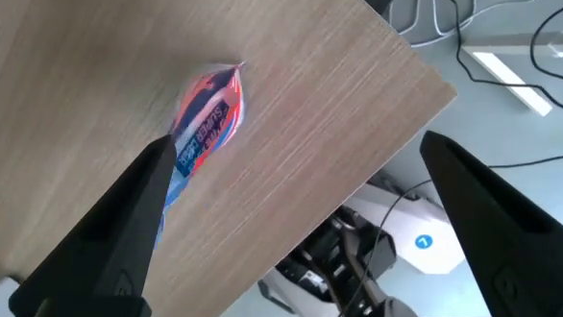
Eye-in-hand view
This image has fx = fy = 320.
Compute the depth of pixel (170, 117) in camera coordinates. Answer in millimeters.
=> 326
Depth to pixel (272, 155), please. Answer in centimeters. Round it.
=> 34
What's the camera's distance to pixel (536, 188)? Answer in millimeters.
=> 1112
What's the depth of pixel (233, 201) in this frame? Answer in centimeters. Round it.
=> 35
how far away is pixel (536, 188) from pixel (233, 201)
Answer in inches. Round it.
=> 48
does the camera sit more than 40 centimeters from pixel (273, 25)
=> nope
